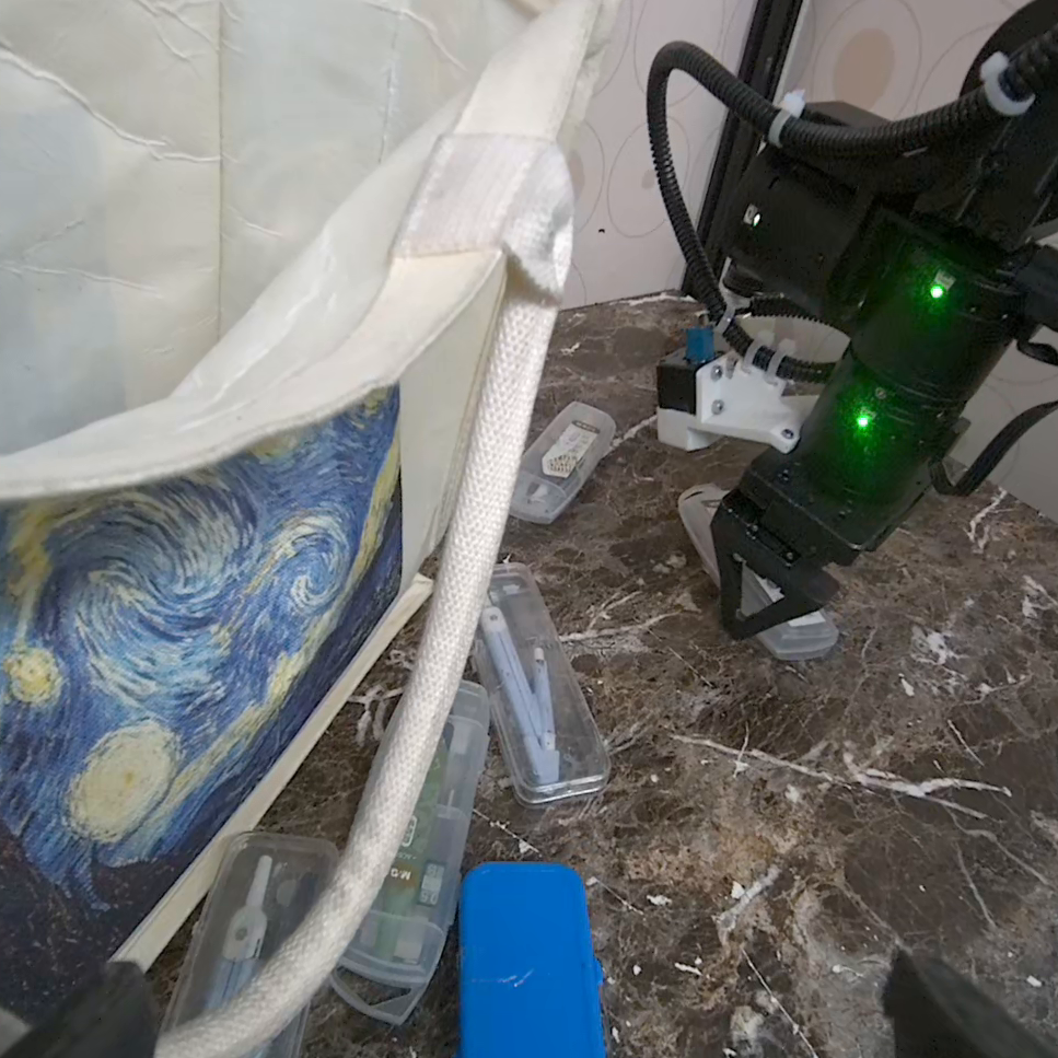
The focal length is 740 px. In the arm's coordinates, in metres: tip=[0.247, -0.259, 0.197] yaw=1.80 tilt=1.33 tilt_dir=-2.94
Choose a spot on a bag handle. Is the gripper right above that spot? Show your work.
Bag handle: pixel (477, 568)
Going straight down, the gripper lands: below the image
Offset right in the image ≈ -0.008 m
Offset up in the image ≈ 0.120 m
Image right, in the arm's axes = (cos(yaw), sin(yaw)) = (cos(1.80), sin(1.80)) = (-0.227, 0.974)
Image up, in the arm's axes = (-sin(yaw), cos(yaw)) = (-0.974, -0.227)
Move = offset right × image right + offset up × image up = -0.008 × (-0.227, 0.974) + 0.120 × (-0.974, -0.227) = (-0.115, -0.035) m
Goal = tip + move = (0.247, -0.259) + (-0.115, -0.035) = (0.132, -0.294) m
Distance to move = √((-0.115)² + (-0.035)²) = 0.120 m
Lined up (within 0.02 m)? 0.120 ≥ 0.02, so no
